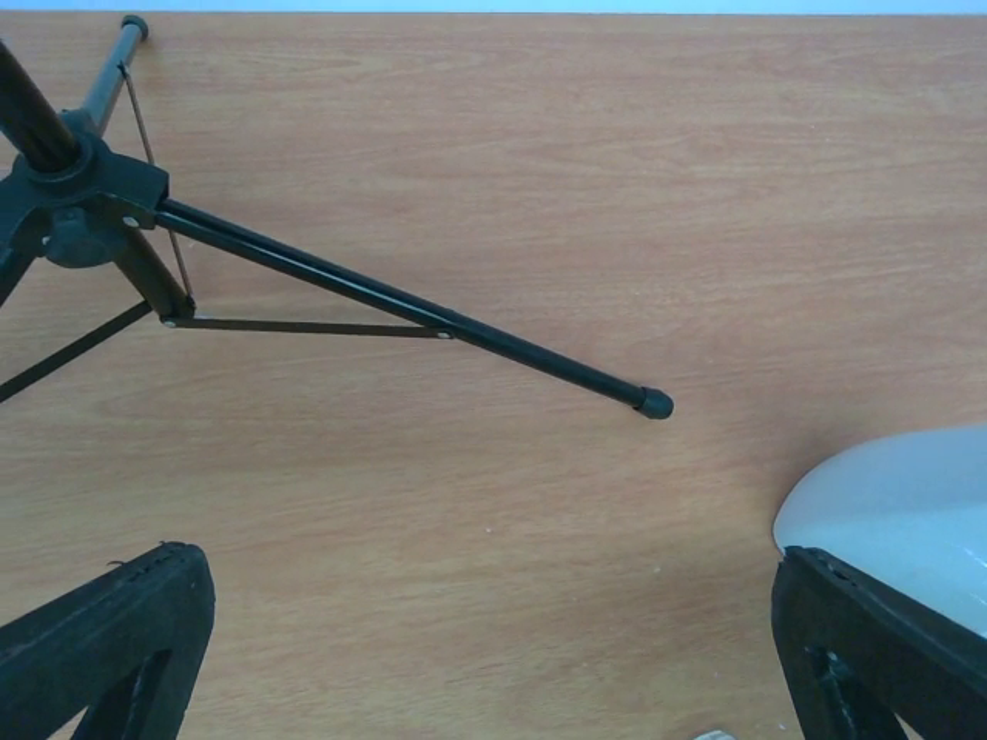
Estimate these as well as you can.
The left/right gap between the gripper fingers and the stand @ (77, 201) measures 16 centimetres to the left.
The along-axis distance from the fingertips to the stand @ (77, 201) works out to 16 centimetres.
Looking through the wrist camera, the vertical separation between the gripper's forward line and the stand @ (77, 201) is 3 centimetres up.
